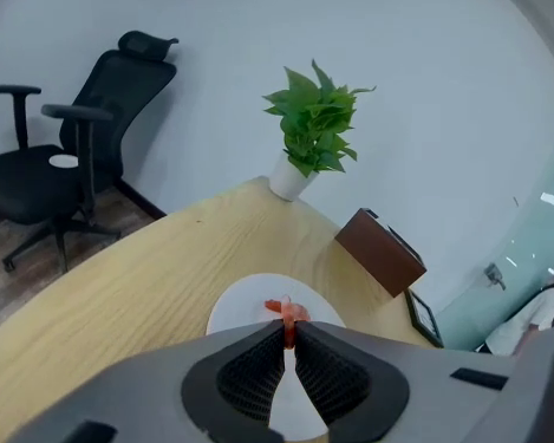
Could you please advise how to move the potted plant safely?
Hold the pot, keeping it upright.
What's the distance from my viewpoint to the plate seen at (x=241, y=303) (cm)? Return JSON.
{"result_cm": 15.1}
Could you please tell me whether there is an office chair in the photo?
Yes, there is a black office chair.
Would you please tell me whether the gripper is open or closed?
The gripper looks closed, with its fingertips together around a small pinkish-orange item.
